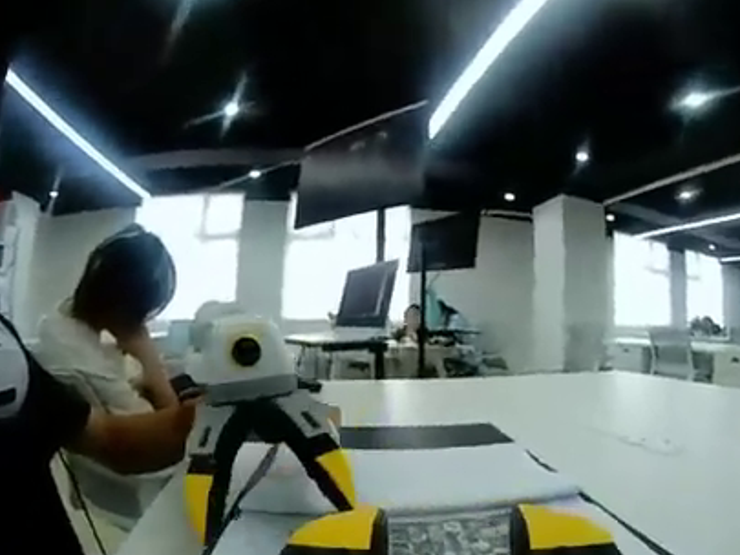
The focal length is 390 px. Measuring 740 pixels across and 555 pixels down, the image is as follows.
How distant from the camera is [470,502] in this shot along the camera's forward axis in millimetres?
279

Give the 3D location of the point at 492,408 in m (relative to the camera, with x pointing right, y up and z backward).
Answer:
(0.226, -0.245, -0.668)

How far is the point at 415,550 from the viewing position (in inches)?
8.25

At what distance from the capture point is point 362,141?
4.261 ft

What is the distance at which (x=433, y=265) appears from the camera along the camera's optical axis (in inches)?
92.47

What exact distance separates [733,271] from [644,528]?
7637 millimetres

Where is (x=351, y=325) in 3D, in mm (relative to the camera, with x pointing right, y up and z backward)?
(-65, -166, -1333)

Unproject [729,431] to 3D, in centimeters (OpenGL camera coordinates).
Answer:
(53.3, -22.0, -35.4)

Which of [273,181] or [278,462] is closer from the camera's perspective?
[278,462]

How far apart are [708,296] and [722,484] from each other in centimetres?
691.2

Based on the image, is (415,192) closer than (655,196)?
Yes

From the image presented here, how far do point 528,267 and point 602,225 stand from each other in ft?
4.014

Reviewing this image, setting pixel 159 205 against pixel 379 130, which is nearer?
pixel 379 130

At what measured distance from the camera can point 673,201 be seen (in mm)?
4015

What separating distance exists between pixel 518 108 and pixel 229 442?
3675 millimetres

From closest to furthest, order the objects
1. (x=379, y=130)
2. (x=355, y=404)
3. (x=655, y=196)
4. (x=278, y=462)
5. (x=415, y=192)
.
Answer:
(x=278, y=462) < (x=355, y=404) < (x=415, y=192) < (x=379, y=130) < (x=655, y=196)

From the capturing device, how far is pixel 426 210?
524.4 cm

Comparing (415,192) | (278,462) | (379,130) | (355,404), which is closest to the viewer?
(278,462)

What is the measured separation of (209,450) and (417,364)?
2166 mm

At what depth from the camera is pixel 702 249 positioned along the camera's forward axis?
15.667ft

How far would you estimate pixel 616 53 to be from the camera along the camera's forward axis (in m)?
2.148

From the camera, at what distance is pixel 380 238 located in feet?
4.553

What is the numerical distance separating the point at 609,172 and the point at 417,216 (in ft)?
8.426
